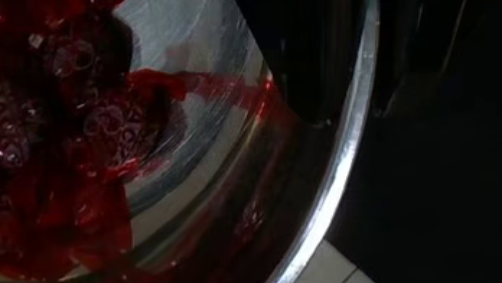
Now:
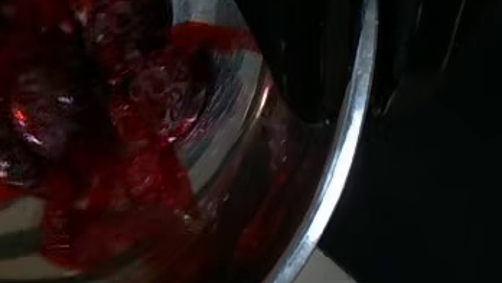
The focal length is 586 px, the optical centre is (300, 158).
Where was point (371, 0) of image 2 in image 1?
on the gripper
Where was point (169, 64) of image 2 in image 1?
moved
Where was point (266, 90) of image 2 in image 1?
hidden
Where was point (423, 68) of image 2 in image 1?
on the gripper
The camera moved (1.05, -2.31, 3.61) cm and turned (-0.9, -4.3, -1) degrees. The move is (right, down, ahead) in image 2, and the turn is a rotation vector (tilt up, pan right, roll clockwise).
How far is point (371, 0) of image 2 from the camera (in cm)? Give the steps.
Match in image 1: it moves with the camera, so can't triangulate
Estimated depth ≈ 7.8 cm
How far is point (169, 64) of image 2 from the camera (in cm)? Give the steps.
Match in image 1: it moved, so can't triangulate
Estimated depth ≈ 14.6 cm
